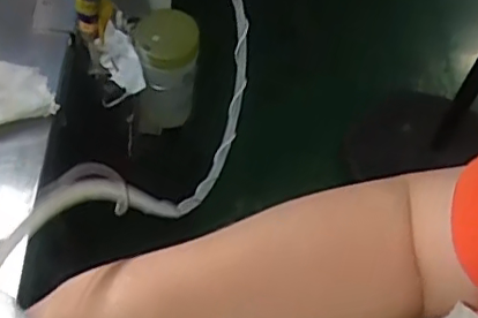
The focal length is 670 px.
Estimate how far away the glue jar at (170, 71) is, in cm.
83.8
